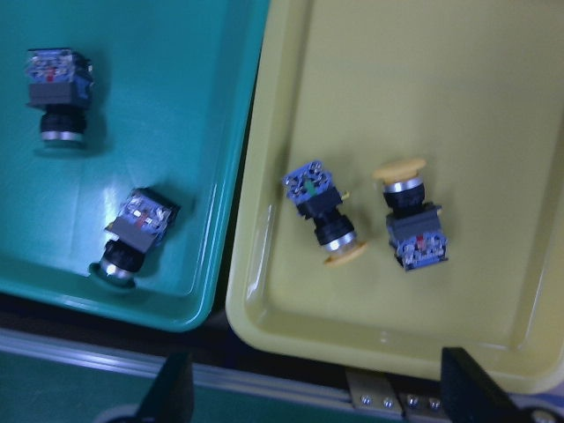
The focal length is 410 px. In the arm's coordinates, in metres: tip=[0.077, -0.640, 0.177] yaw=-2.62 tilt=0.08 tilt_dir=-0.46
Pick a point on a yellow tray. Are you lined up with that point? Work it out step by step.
Yellow tray: at (449, 83)
Going straight down, the gripper lands at: (309, 274)
Error right in the picture ≈ 0.106 m
Error up in the picture ≈ 0.143 m
Picture right, in the arm's axes = (cos(yaw), sin(yaw)) = (cos(-2.62), sin(-2.62)) = (-0.867, -0.498)
Picture up, in the arm's axes = (-sin(yaw), cos(yaw)) = (0.498, -0.867)
Move = error right · picture right + error up · picture up = 0.106 · (-0.867, -0.498) + 0.143 · (0.498, -0.867) = (-0.021, -0.177) m
Goal = tip + move = (0.077, -0.640) + (-0.021, -0.177) = (0.056, -0.817) m
Distance to move = √((-0.021)² + (-0.177)²) = 0.178 m
Lined up (within 0.02 m)? 0.178 ≥ 0.02, so no
